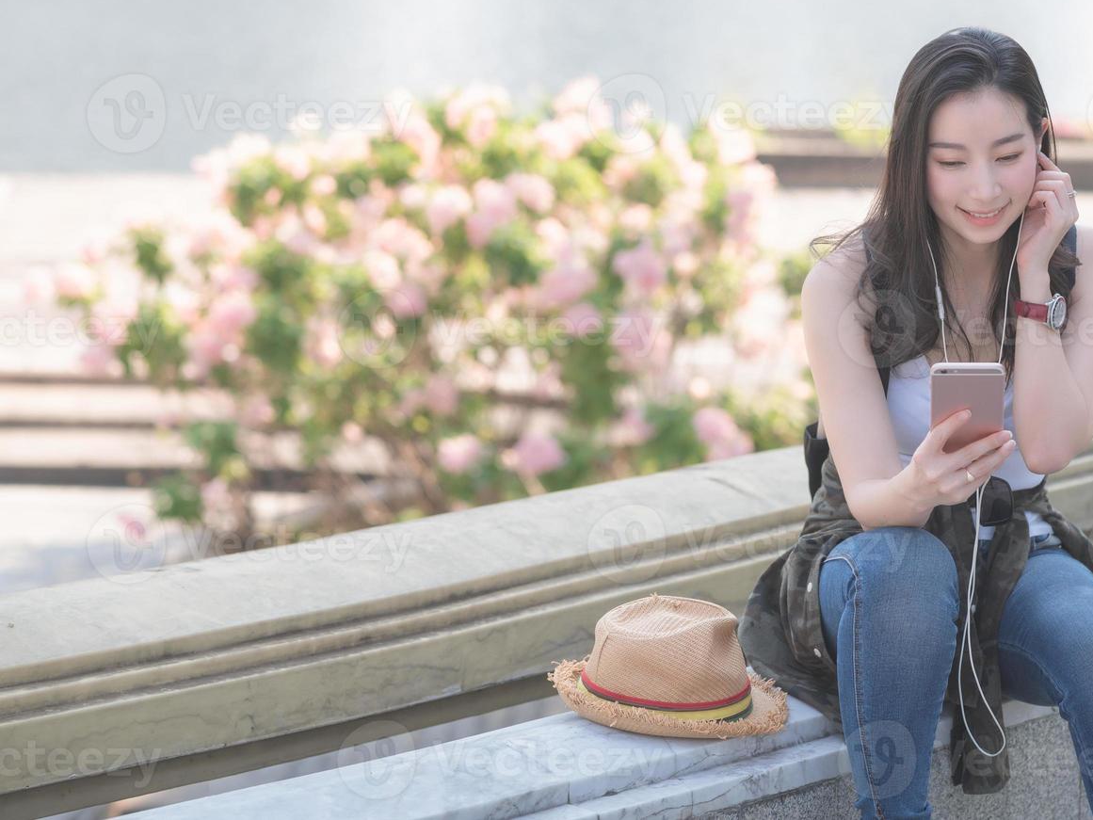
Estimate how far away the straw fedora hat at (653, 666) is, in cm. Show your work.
Edges: (548, 675), (787, 696)
Real size ~ 24.0 cm
Apparent size = sqrt((787 - 548)**2 + (696 - 675)**2) = 240 px
Focal length ~ 4250 px
Distance from the camera = focal length * real size / apparent size = 4250 * 24.0 / 240 = 425.0 cm
